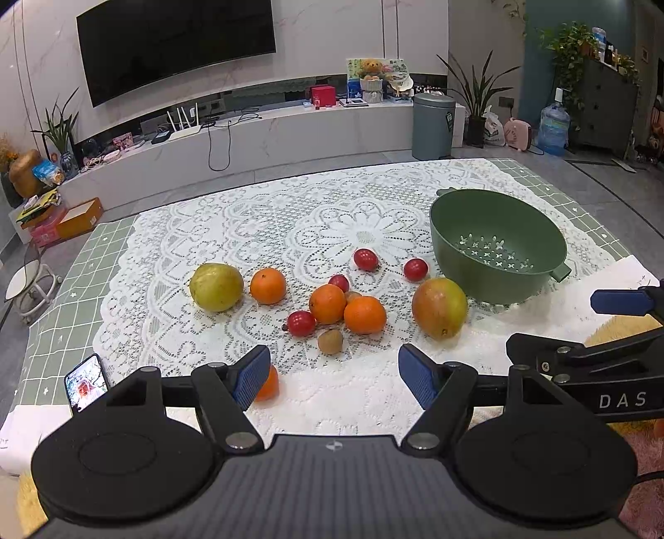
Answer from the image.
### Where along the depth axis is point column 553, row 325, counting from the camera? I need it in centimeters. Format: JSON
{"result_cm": 33.1}

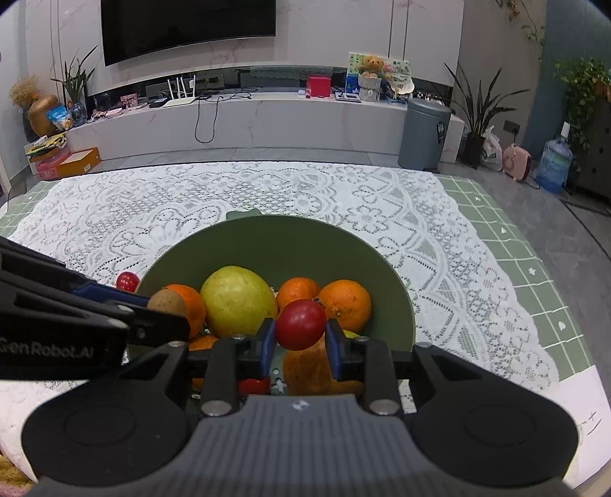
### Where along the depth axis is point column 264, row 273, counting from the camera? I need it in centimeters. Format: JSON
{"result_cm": 26.9}

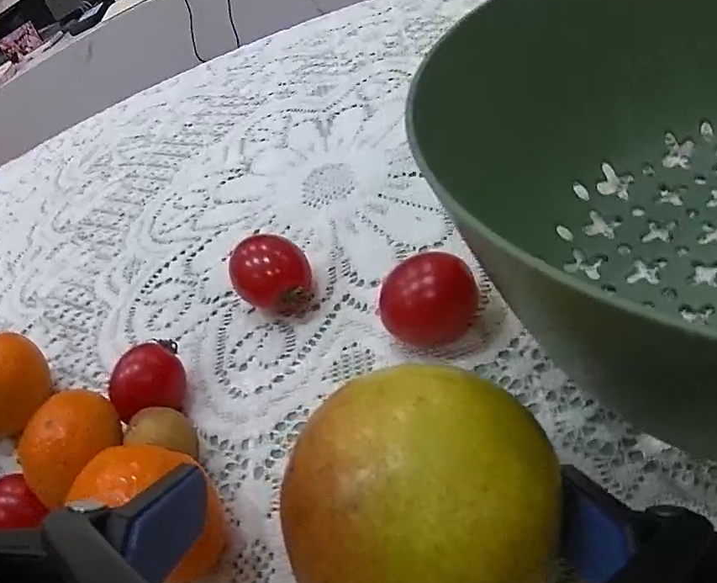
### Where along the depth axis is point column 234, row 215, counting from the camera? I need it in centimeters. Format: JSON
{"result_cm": 30.8}

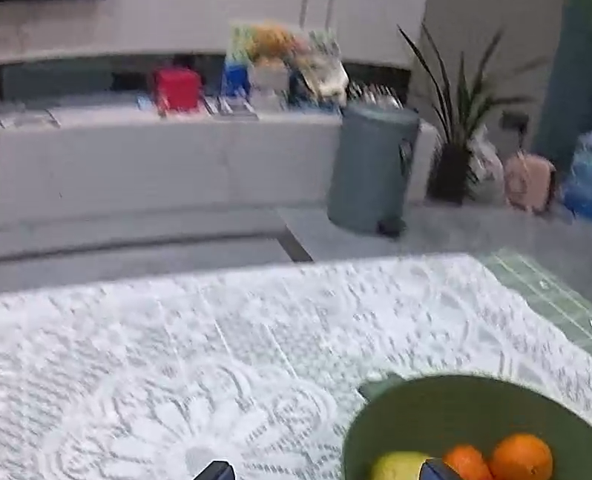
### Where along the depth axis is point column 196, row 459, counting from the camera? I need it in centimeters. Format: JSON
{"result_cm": 37.5}

